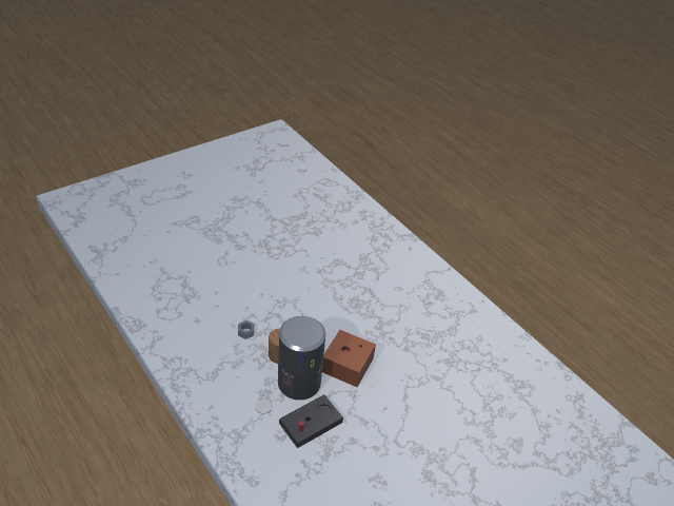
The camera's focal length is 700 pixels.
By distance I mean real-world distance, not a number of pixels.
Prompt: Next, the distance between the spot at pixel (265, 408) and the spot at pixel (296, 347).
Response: 12.7 centimeters.

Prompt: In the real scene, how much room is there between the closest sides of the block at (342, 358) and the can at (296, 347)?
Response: 0.8 centimeters.

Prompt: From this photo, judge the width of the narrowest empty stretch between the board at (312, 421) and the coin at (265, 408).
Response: 2.5 centimeters.

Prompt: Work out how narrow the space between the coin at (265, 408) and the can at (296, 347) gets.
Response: 2.3 centimeters.

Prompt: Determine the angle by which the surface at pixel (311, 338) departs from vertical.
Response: 89 degrees.

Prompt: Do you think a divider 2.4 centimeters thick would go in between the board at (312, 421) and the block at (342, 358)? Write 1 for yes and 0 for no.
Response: 1

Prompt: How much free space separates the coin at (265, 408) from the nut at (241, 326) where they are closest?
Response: 12.1 centimeters.

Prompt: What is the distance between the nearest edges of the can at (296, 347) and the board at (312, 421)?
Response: 1.1 centimeters.

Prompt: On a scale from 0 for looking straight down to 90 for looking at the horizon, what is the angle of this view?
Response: 48 degrees.

